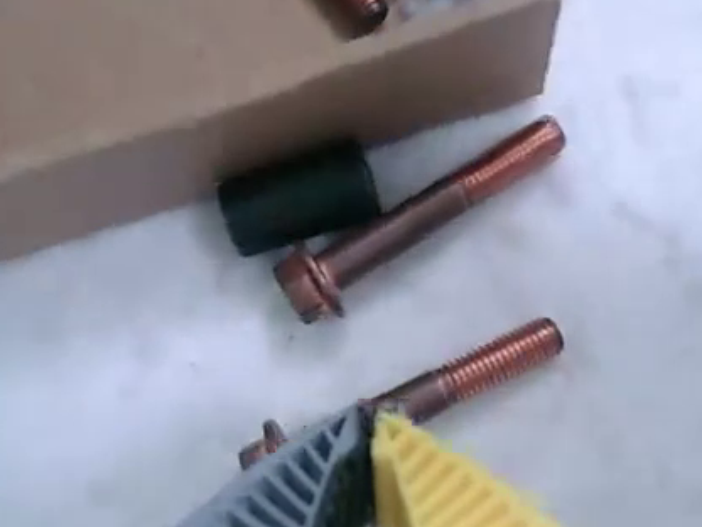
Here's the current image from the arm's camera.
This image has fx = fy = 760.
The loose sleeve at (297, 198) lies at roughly 0.212 meters from the camera.
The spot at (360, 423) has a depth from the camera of 0.130 meters.
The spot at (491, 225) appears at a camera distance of 0.219 meters.
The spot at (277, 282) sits 0.223 meters from the camera.
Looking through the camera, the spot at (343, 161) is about 0.212 meters away.
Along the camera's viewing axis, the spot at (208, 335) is 0.220 meters out.
